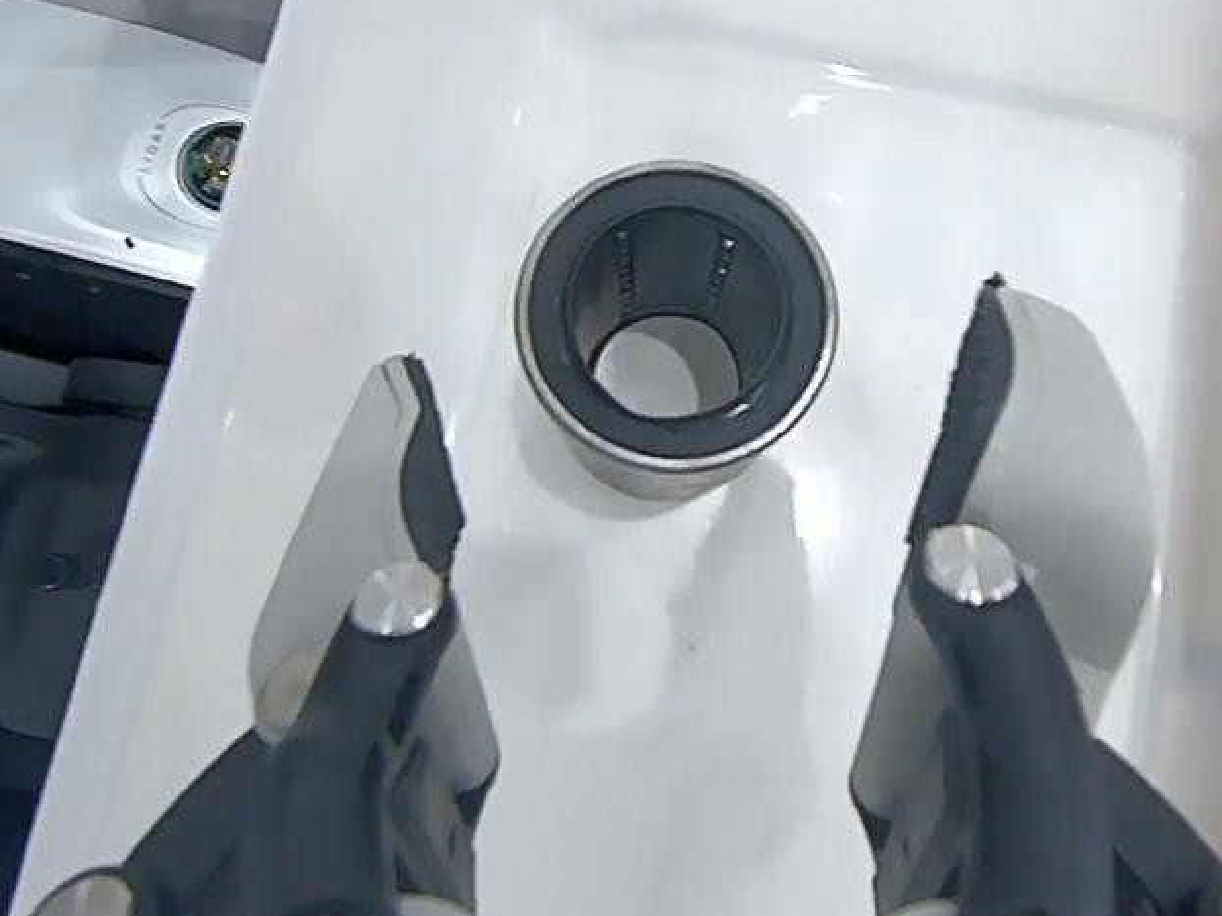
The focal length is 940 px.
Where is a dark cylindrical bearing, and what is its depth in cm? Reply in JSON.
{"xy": [697, 255], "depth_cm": 17.0}
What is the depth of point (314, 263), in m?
0.136
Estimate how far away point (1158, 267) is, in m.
0.231
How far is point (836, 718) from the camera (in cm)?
20.6
